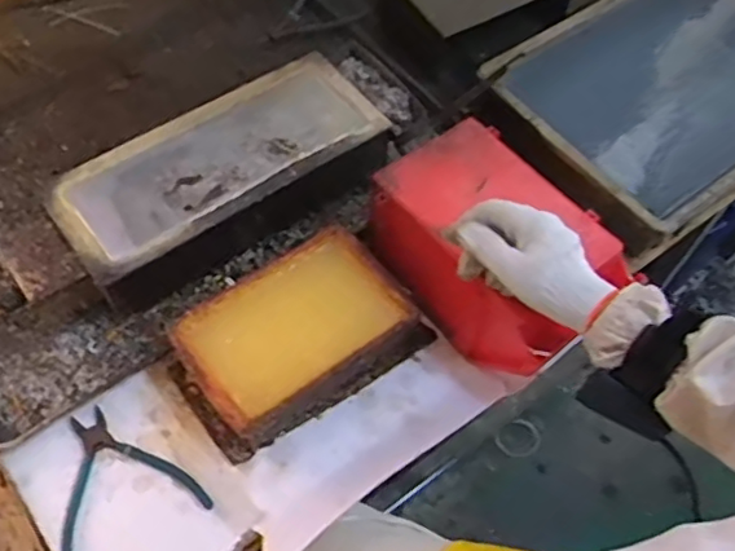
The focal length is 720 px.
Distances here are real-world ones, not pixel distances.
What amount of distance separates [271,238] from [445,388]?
9.90 inches

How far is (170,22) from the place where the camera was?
3.092ft

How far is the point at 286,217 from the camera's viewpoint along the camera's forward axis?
2.584 ft

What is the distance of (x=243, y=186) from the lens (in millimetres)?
721

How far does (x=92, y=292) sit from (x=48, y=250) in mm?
57

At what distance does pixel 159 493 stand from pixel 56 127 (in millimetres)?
472

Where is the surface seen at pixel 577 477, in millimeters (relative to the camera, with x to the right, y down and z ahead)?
(446, 430, 1529)

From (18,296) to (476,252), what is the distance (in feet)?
1.400

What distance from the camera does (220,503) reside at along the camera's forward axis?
63.8 centimetres

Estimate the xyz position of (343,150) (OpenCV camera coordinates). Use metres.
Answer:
(-0.025, -0.130, 0.748)

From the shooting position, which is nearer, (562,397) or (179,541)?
(179,541)

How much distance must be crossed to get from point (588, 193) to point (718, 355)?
328 mm

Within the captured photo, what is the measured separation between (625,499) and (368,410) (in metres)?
1.023

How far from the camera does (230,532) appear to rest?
626mm

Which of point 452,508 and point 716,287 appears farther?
point 716,287

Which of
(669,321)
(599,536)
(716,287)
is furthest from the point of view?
(716,287)

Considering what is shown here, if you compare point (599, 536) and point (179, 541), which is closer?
point (179, 541)

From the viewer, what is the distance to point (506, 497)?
4.888ft

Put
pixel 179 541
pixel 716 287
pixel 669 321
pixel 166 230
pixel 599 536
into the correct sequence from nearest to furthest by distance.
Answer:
pixel 669 321 < pixel 179 541 < pixel 166 230 < pixel 599 536 < pixel 716 287

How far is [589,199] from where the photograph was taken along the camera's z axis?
80.4 centimetres

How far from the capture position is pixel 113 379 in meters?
0.690

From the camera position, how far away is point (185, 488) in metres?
0.645

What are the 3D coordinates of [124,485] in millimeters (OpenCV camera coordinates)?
(-218, 189, 647)
